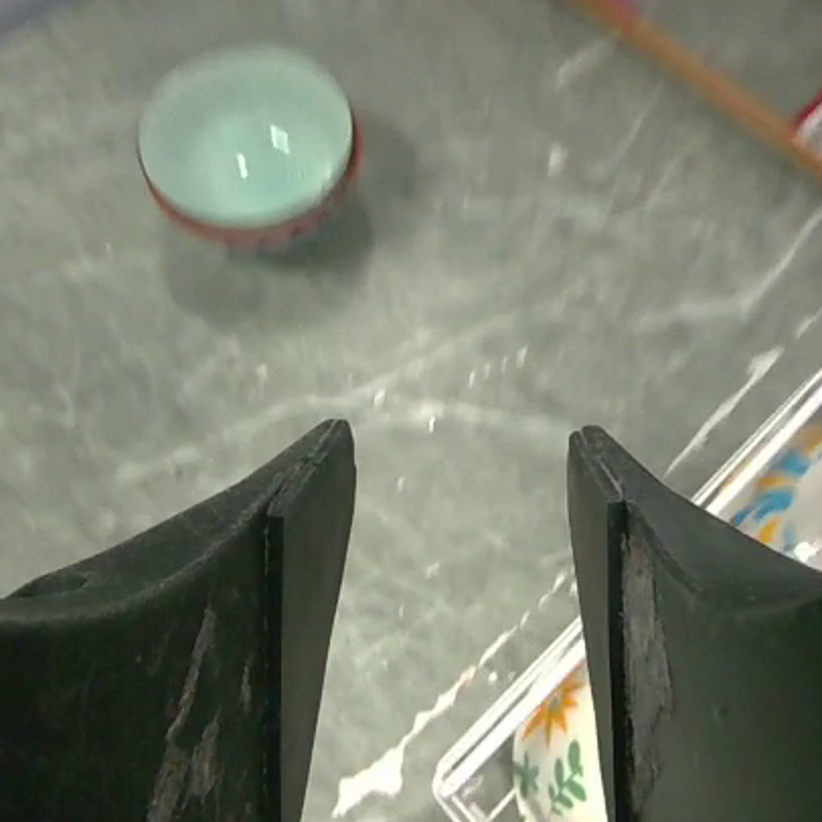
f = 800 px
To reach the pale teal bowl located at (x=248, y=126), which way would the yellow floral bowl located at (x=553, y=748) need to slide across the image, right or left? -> left
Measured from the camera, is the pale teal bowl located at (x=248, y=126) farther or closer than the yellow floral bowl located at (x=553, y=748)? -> farther
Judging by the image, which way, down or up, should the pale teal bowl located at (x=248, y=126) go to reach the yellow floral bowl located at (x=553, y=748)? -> down
